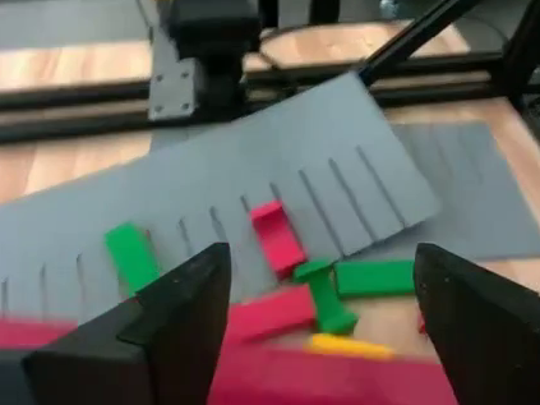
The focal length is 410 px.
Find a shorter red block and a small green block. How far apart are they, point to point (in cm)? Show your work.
Shorter red block: pixel (280, 313), depth ≈ 33.6 cm
Small green block: pixel (321, 263), depth ≈ 36.8 cm
Difference across the image ≈ 5.0 cm
Depth difference = 36.8 - 33.6 = 3.2 cm
Straight-line distance = √(difference across the image² + depth difference²) = √(5.0² + 3.2²) = 5.9 cm
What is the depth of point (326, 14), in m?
1.060
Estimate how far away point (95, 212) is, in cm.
40.6
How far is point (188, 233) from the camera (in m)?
0.394
